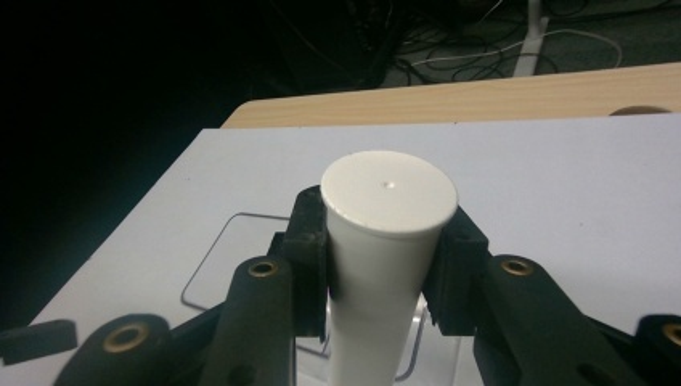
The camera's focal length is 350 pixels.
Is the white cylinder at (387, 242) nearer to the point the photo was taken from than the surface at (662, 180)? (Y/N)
Y
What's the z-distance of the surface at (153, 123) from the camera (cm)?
88.5 cm
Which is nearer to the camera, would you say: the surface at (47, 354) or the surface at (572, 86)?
the surface at (47, 354)
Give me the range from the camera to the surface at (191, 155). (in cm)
52.7 cm
